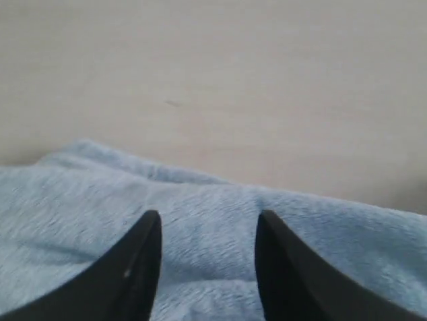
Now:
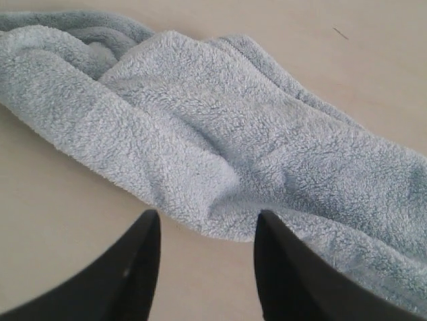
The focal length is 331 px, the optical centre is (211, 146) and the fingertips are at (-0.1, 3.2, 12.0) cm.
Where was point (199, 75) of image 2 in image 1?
[35, 196]
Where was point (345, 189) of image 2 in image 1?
[210, 245]
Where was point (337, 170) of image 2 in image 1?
[194, 231]
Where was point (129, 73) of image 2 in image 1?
out of view
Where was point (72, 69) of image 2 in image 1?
out of view
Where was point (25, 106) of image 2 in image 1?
out of view
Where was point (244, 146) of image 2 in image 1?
[98, 245]
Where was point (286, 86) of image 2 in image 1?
[137, 167]
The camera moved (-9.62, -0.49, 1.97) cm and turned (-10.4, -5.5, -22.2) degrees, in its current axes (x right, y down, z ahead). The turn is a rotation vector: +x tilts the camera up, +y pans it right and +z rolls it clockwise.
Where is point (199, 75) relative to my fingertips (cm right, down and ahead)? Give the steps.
In image 1: (35, 196)
Lens distortion: small
Corrected for the turn = (35, 196) rotated by (10.4, 5.5, 22.2) degrees = (78, 75)
Shift in x = 78 − 199 = -121 px
Pixels from centre = 78 − 211 = -133 px
Depth = (focal length × move right − pixels from centre × move ahead) / shift = (331 × (-9.62) − (-133) × 1.97) / (-121) = (-3184.22 − (-262.01)) / (-121) = -2922.21 / (-121) = 24.2 cm
Right of the camera = (x − centre x) × depth / focal length = (199 − 211) × 24.2 / 331 = -0.9 cm
Down from the camera = (y − centre y) × depth / focal length = (75 − 146) × 24.2 / 331 = -5.2 cm
Offset = (right, down, depth) − fingertips = (-0.9, -5.2, 24.2) − (-0.1, 3.2, 12.0) = (-0.8, -8.4, 12.2) cm
Between the fingers? no
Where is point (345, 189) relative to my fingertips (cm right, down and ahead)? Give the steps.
In image 1: (210, 245)
Lens distortion: small
Corrected for the turn = (210, 245) rotated by (10.4, 5.5, 22.2) degrees = (216, 182)
Shift in x = 216 − 345 = -129 px
Pixels from centre = 216 − 211 = 5 px
Depth = (focal length × move right − pixels from centre × move ahead) / shift = (331 × (-9.62) − 5 × 1.97) / (-129) = (-3184.22 − 9.85) / (-129) = -3194.07 / (-129) = 24.8 cm
Right of the camera = (x − centre x) × depth / focal length = (345 − 211) × 24.8 / 331 = 10.0 cm
Down from the camera = (y − centre y) × depth / focal length = (189 − 146) × 24.8 / 331 = 3.2 cm
Offset = (right, down, depth) − fingertips = (10.0, 3.2, 24.8) − (-0.1, 3.2, 12.0) = (10.1, 0.0, 12.8) cm
Between the fingers? no
